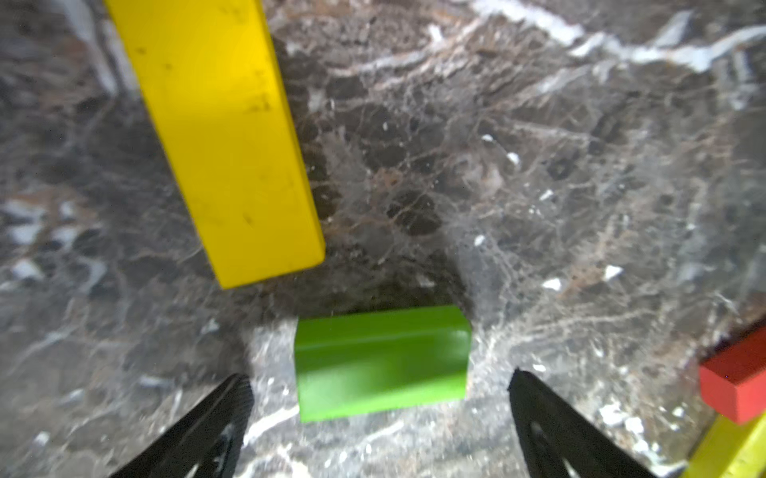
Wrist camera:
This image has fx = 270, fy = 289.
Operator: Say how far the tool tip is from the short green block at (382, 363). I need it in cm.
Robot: 1.7
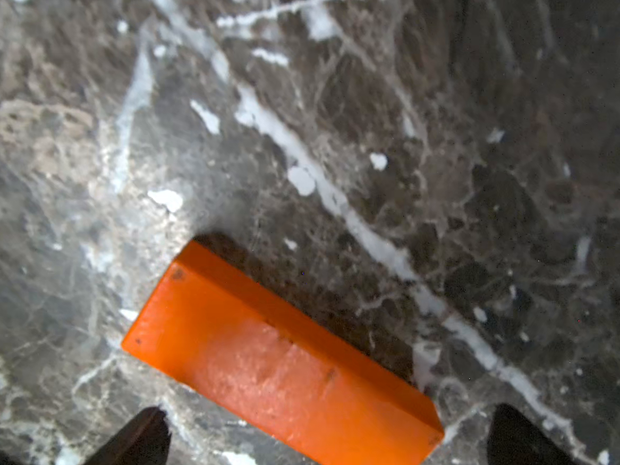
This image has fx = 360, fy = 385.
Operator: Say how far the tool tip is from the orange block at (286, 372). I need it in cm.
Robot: 1.6
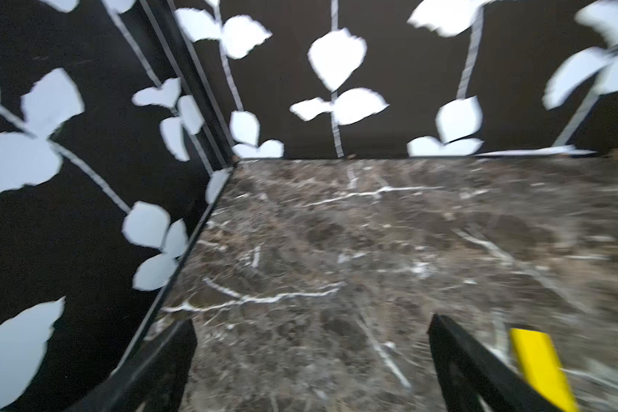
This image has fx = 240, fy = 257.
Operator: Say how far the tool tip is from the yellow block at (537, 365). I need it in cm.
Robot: 31.6
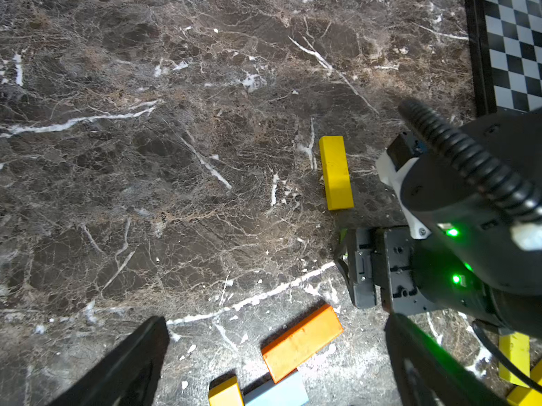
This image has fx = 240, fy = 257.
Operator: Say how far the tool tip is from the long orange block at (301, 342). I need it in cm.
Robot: 18.6
